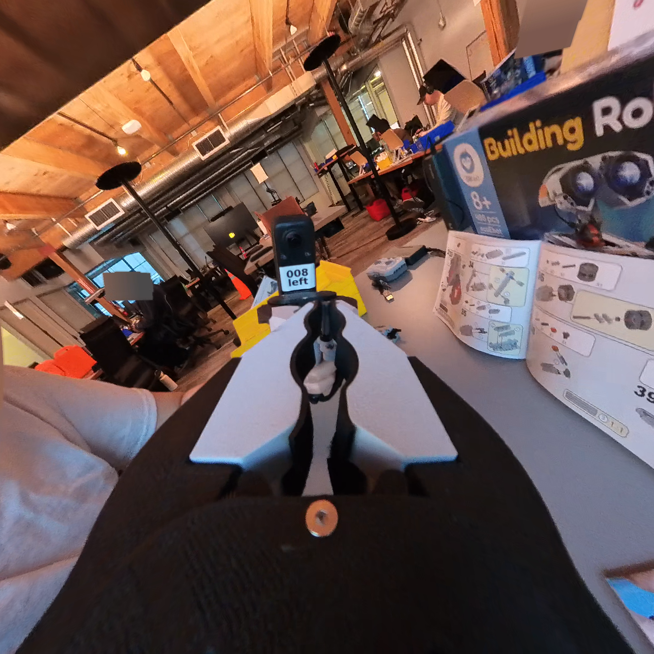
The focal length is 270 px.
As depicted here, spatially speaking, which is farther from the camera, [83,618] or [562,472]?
[562,472]

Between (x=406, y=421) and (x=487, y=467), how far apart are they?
0.065 feet

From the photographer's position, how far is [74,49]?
2.036 m

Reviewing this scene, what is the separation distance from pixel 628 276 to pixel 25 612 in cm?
49.9

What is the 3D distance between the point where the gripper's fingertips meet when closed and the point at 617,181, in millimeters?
191

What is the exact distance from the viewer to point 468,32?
4.235m

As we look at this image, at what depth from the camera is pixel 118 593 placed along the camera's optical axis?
42mm

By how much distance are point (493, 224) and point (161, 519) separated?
35.6 centimetres

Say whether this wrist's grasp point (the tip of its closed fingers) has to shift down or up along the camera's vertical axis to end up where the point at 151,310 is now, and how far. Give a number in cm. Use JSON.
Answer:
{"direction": "up", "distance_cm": 17.2}

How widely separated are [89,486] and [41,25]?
3311 mm

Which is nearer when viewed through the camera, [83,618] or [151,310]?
[83,618]

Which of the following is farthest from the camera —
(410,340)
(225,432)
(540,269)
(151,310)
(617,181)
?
(151,310)

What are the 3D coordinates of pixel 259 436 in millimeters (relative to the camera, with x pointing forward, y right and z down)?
(69, -17, 28)

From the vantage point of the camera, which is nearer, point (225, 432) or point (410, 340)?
point (225, 432)

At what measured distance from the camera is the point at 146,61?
3747 mm

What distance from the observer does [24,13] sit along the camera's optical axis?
6.181 ft

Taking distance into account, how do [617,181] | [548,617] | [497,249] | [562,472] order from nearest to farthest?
[548,617] < [617,181] < [562,472] < [497,249]

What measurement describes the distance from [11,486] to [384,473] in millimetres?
368

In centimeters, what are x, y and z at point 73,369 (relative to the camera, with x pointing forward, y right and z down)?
(249.6, -230.7, 38.6)

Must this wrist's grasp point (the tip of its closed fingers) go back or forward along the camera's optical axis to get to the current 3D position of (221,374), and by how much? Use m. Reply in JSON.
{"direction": "back", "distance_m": 0.065}

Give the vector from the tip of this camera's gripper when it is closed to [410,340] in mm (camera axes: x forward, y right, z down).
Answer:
(275, 131, 34)

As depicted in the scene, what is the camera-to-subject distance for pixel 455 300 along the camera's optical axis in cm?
37.7

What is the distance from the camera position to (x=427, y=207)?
322.0 centimetres

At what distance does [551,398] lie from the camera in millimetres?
250

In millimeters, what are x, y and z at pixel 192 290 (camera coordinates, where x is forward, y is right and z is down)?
(4946, -2428, -654)

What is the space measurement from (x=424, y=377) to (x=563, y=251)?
0.217 meters

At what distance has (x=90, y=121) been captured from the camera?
12.830 ft
